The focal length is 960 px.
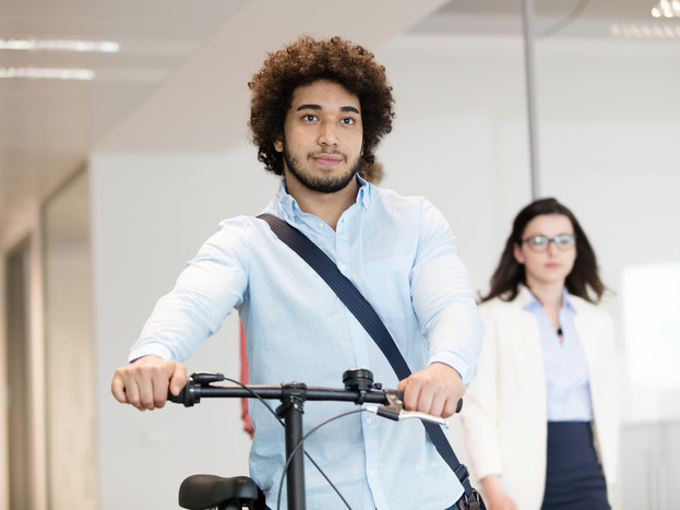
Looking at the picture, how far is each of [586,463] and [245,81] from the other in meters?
2.75

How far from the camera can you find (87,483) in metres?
7.35

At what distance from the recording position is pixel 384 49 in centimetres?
525

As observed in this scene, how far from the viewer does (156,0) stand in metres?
3.93

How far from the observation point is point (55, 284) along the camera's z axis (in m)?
8.62

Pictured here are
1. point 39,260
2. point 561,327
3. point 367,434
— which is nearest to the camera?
point 367,434

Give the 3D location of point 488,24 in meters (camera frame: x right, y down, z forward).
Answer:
(0.76, -1.19, 4.92)

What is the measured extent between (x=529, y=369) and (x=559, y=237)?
54 cm

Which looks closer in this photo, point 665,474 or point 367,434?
point 367,434

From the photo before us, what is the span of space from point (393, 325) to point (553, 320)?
1.91 m

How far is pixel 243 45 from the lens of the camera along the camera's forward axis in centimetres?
442

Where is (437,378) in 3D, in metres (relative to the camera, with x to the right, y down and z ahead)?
(0.15, 0.19, 1.51)

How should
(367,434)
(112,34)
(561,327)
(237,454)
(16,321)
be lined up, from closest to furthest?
(367,434) → (561,327) → (112,34) → (237,454) → (16,321)

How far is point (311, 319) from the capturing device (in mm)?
1842

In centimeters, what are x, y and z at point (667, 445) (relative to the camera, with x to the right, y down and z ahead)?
(154, 89, 448)

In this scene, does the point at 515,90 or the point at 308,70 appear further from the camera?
the point at 515,90

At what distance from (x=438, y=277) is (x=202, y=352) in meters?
4.91

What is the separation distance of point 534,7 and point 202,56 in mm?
1687

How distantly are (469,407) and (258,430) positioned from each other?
1.79 metres

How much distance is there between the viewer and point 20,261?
39.9 ft

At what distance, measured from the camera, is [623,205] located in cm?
461

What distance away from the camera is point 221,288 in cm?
179

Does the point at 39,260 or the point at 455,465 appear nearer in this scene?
the point at 455,465
